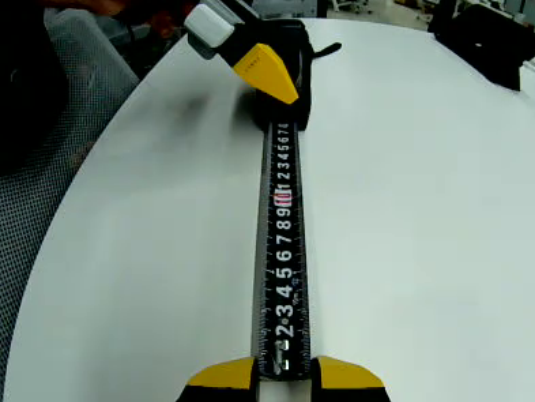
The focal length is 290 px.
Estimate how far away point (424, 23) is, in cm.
298.1
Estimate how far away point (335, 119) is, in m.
0.251
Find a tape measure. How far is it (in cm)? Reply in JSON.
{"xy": [281, 258], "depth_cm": 14.3}
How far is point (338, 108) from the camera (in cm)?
26.3
